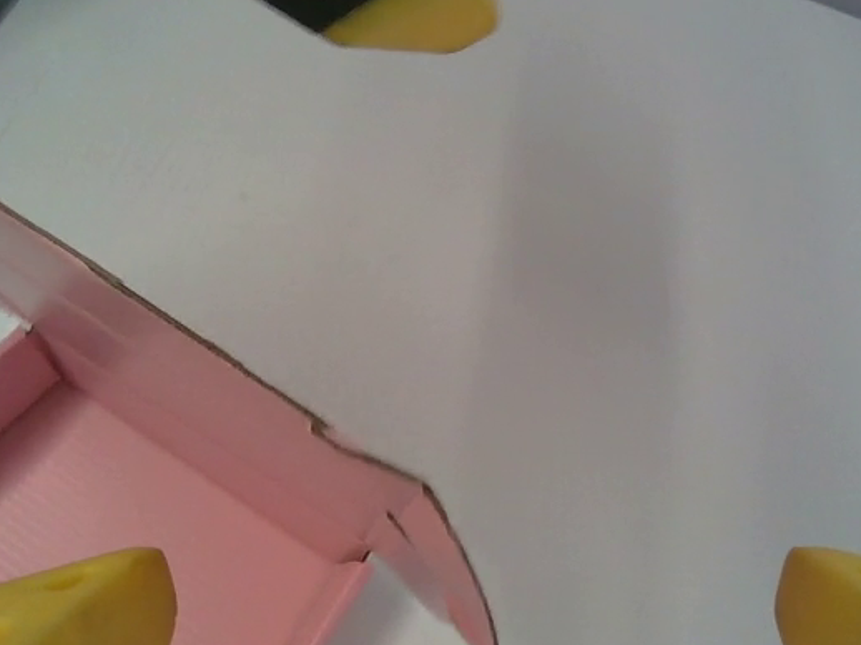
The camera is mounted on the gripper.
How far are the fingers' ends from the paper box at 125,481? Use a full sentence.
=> Right now, the paper box at 125,481 is 8.5 inches from the gripper tips.
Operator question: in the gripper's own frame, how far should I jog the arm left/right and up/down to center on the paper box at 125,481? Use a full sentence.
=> The alignment correction needed for the paper box at 125,481 in the gripper frame is 5.6 inches left and 3.7 inches down.
